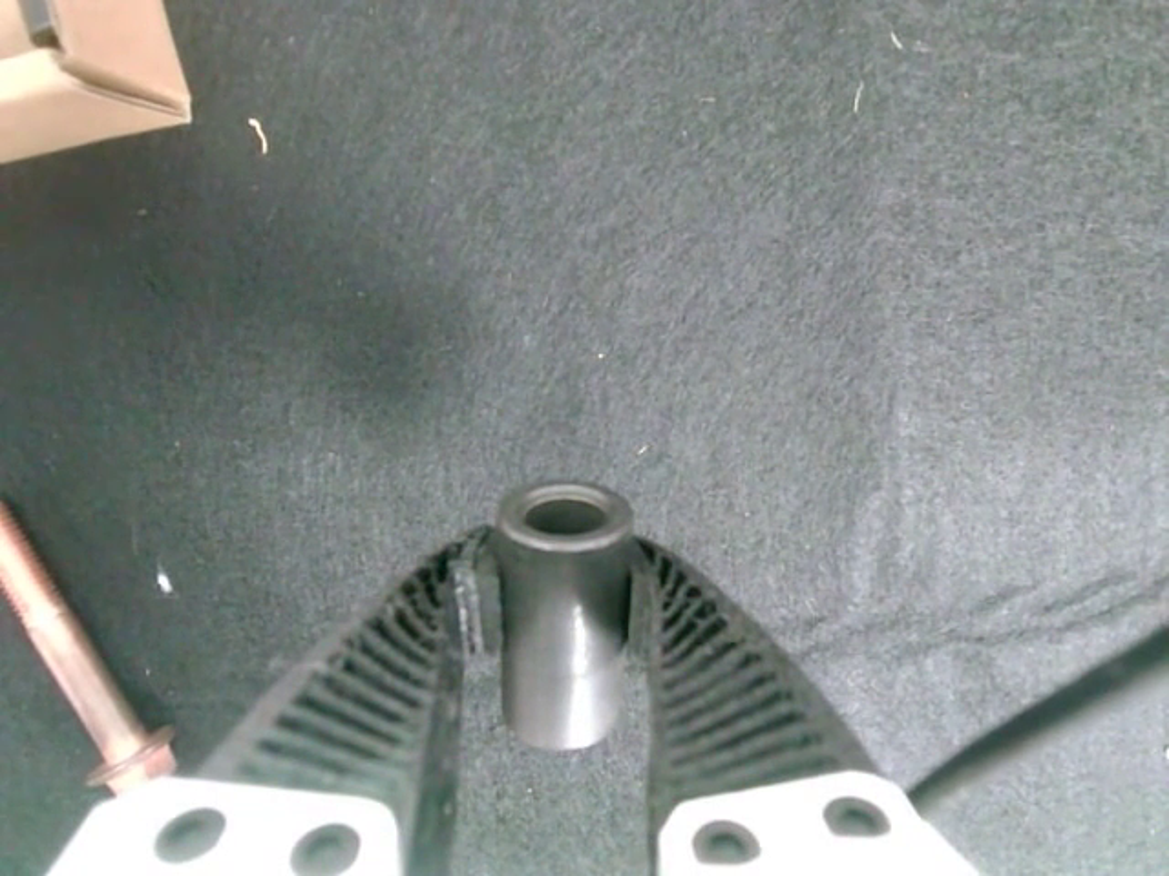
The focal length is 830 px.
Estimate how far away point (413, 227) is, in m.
0.19
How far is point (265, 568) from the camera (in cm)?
20.4
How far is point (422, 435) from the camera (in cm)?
19.5
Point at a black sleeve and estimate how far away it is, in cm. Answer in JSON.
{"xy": [561, 639], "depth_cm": 11.8}
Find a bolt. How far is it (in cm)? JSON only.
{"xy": [64, 657], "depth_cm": 20.0}
